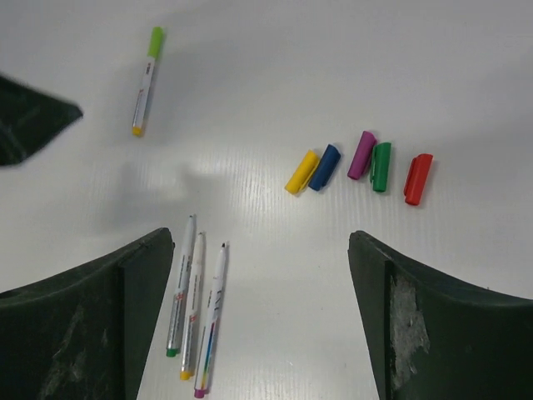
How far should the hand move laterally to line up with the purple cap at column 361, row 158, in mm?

The sideways correction needed to align the end effector with the purple cap at column 361, row 158 is 78 mm to the right.

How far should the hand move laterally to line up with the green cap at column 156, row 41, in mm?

The sideways correction needed to align the end effector with the green cap at column 156, row 41 is 141 mm to the left.

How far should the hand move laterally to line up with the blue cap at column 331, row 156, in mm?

The sideways correction needed to align the end effector with the blue cap at column 331, row 156 is 54 mm to the right.

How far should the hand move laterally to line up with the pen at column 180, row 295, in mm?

The sideways correction needed to align the end effector with the pen at column 180, row 295 is 84 mm to the left.

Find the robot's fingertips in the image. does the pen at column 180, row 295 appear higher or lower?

In the image, the pen at column 180, row 295 appears lower than the robot's fingertips.

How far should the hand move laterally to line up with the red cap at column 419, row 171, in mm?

The sideways correction needed to align the end effector with the red cap at column 419, row 171 is 118 mm to the right.

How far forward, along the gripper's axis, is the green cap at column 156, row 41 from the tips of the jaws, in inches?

The fingertips would draw even with the green cap at column 156, row 41 after a forward move of 12.5 in.

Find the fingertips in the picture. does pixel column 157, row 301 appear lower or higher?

Pixel column 157, row 301 is lower in the picture.

